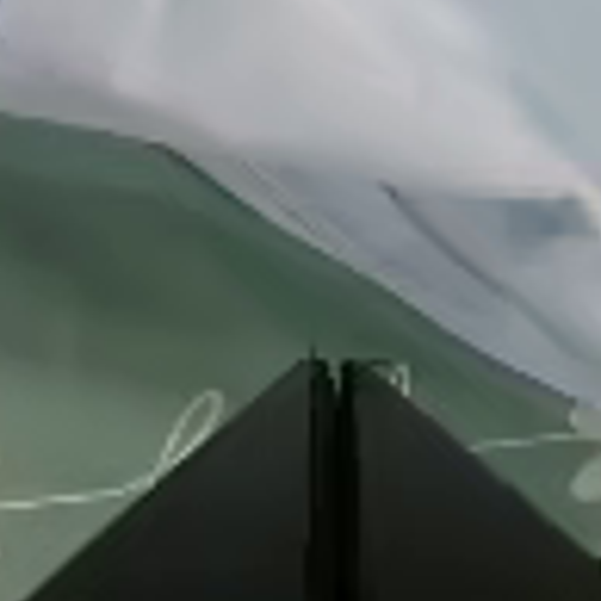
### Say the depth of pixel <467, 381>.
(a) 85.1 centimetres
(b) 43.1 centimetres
(b) 43.1 centimetres

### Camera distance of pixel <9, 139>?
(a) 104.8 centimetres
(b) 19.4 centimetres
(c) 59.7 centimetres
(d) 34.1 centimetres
(d) 34.1 centimetres

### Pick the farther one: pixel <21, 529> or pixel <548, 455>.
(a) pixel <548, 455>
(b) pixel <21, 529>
(a) pixel <548, 455>

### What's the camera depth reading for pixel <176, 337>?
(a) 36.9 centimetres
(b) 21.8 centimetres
(a) 36.9 centimetres

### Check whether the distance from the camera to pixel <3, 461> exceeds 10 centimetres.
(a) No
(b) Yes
(b) Yes

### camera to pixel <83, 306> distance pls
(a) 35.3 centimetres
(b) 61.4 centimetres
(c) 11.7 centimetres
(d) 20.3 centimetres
(a) 35.3 centimetres

